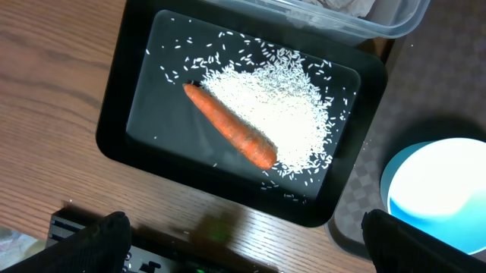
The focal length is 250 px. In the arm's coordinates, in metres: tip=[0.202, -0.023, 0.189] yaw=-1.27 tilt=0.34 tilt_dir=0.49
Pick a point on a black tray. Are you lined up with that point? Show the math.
Black tray: pixel (162, 113)
Where the gripper would land: (254, 149)
Gap right in the image ≈ -0.112 m
Gap up in the image ≈ 0.037 m
Image right, in the arm's axes = (cos(yaw), sin(yaw)) = (cos(-1.27), sin(-1.27)) = (0.296, -0.955)
Image up, in the arm's axes = (-sin(yaw), cos(yaw)) = (0.955, 0.296)
Move = gap right × image right + gap up × image up = -0.112 × (0.296, -0.955) + 0.037 × (0.955, 0.296) = (0.002, 0.118) m
Target = tip + move = (0.202, -0.023) + (0.002, 0.118) = (0.204, 0.095) m
Distance to move = √(0.002² + 0.118²) = 0.118 m
Lined up (within 0.02 m)? 0.118 ≥ 0.02, so no
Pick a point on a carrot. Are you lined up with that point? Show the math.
Carrot: pixel (248, 142)
Where the gripper would land: (254, 149)
Gap right in the image ≈ -0.006 m
Gap up in the image ≈ 0.006 m
Image right, in the arm's axes = (cos(yaw), sin(yaw)) = (cos(-1.27), sin(-1.27)) = (0.296, -0.955)
Image up, in the arm's axes = (-sin(yaw), cos(yaw)) = (0.955, 0.296)
Move = gap right × image right + gap up × image up = -0.006 × (0.296, -0.955) + 0.006 × (0.955, 0.296) = (0.004, 0.008) m
Target = tip + move = (0.202, -0.023) + (0.004, 0.008) = (0.206, -0.015) m
Distance to move = √(0.004² + 0.008²) = 0.009 m
Lined up (within 0.02 m)? 0.009 < 0.02, so yes
